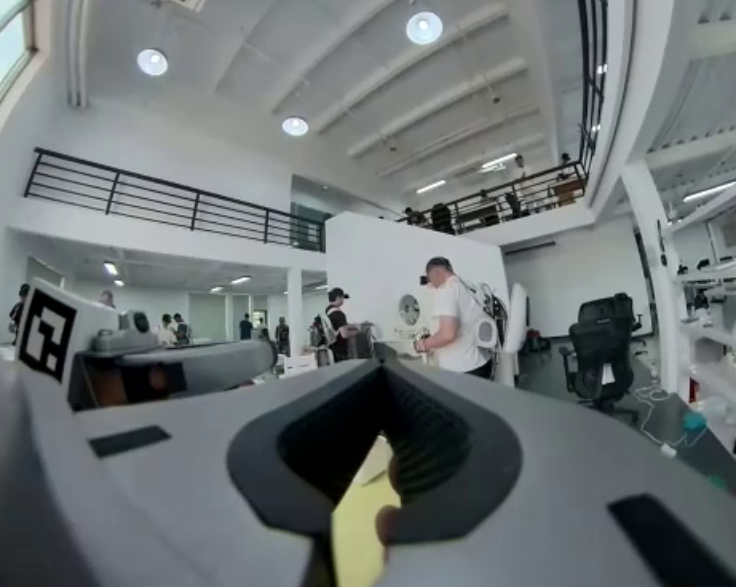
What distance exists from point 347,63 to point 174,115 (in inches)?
152.38

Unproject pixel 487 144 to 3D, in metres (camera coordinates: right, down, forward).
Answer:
(3.844, -4.654, 6.139)

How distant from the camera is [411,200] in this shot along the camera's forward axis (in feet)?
29.980

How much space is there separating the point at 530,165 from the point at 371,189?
18.687 feet

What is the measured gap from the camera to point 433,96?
4.597 metres

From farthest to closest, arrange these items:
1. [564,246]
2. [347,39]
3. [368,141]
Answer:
[368,141]
[564,246]
[347,39]

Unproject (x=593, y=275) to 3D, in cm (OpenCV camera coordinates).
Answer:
(490.5, -16.4, 405.1)

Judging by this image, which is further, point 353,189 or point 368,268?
point 353,189

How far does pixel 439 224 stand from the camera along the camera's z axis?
591.7 centimetres

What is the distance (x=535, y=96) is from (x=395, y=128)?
12.870ft

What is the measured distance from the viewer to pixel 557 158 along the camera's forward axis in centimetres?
513.5

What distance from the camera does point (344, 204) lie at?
820.4 cm

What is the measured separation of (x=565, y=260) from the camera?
14.403 feet

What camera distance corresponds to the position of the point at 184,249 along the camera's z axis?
11.610 ft

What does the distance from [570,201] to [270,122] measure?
7.345m

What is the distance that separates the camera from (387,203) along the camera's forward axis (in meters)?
8.104

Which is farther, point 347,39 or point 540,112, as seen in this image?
point 540,112

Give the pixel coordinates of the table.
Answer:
(358, 528)
